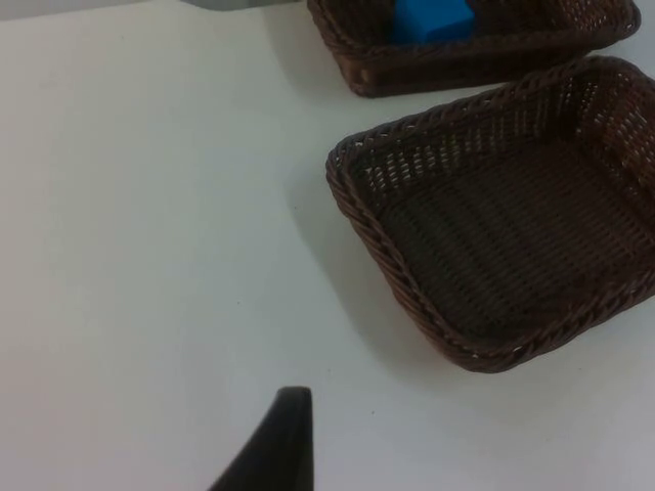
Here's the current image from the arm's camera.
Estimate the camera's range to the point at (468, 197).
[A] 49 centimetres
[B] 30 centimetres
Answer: [A]
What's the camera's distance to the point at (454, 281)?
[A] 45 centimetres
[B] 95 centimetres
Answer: [A]
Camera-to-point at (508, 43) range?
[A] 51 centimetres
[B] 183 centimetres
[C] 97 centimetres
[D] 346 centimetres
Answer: [A]
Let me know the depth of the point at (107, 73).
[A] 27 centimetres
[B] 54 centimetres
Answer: [B]
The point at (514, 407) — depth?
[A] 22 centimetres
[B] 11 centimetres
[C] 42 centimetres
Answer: [C]
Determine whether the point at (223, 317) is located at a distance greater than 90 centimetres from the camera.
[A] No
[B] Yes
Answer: [A]
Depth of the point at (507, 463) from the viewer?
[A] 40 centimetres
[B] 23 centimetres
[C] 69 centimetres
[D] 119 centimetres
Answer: [A]
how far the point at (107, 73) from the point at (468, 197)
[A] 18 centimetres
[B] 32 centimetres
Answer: [B]
